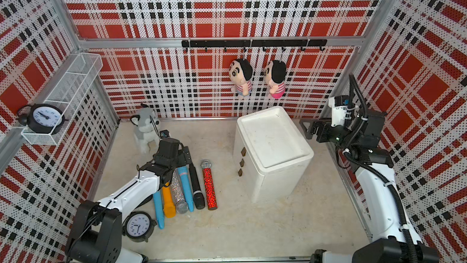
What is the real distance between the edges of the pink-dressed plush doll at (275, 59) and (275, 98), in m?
0.170
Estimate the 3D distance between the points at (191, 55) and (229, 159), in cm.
51.6
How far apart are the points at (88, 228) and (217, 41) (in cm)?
79.4
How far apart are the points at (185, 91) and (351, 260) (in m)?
0.959
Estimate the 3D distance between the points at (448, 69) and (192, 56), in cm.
86.1
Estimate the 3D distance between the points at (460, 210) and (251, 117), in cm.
65.6
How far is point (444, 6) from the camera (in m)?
0.625
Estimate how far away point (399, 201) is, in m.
0.448
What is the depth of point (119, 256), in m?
0.476
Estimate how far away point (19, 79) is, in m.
0.653
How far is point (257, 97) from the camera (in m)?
1.196
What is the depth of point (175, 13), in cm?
84.2
